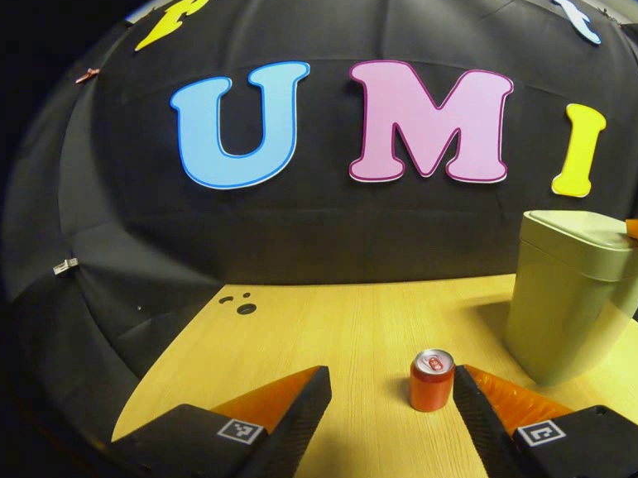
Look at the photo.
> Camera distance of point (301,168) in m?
The depth at point (301,168) is 0.569 meters.
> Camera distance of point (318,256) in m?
The depth at point (318,256) is 0.676 meters.
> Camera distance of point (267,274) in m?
The depth at point (267,274) is 0.731 meters.
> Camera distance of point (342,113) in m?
The depth at point (342,113) is 0.502 meters.
